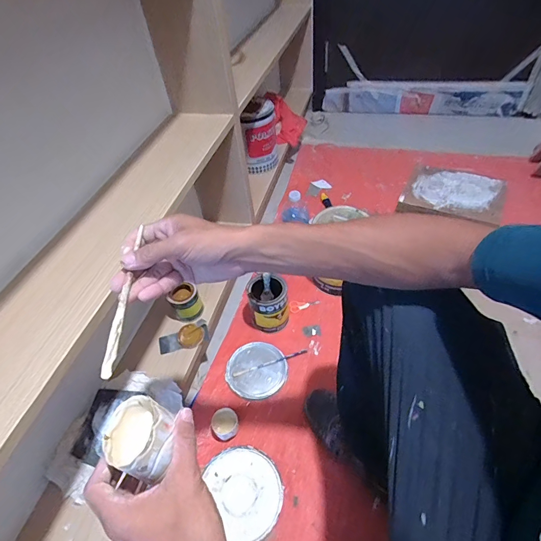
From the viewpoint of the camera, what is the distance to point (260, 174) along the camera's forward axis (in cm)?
126.8

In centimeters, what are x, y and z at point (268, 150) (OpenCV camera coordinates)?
(-0.6, -42.0, 123.1)

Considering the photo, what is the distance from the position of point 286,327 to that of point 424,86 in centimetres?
146.8

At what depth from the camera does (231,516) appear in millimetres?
671

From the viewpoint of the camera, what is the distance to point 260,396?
83.7cm

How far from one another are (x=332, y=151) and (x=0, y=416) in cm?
141.5

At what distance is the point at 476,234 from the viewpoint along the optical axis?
36.7 centimetres

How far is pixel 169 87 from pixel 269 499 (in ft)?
3.031

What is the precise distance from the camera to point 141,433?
1.147ft

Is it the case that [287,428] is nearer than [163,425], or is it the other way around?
[163,425]

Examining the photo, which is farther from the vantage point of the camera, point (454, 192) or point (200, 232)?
point (454, 192)

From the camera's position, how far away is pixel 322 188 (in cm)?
139.4

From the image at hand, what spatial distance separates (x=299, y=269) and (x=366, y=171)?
1199 mm

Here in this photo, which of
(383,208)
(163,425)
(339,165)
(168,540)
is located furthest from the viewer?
(339,165)

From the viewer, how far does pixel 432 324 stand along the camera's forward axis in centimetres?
41.1

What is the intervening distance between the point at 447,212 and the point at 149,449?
88.1 centimetres

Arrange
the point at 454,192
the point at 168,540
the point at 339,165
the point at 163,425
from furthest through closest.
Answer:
the point at 339,165 > the point at 454,192 > the point at 163,425 > the point at 168,540

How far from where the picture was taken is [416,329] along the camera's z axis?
405 mm

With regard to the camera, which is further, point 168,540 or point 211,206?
point 211,206

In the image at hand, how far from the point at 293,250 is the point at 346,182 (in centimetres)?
109.9

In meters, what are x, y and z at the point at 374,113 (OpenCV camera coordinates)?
(0.539, -0.814, 1.825)

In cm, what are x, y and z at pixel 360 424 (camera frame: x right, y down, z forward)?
(15.8, 27.1, 62.1)

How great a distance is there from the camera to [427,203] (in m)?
0.935
